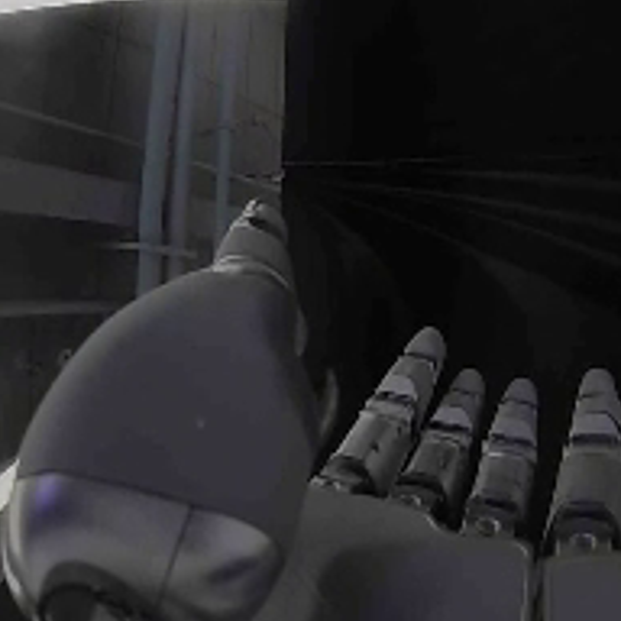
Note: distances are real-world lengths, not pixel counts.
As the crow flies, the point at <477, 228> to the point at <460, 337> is 0.24 metres.
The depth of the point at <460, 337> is 0.96 metres.
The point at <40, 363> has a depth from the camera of 2.08 metres.
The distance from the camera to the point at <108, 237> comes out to 2.20 metres.
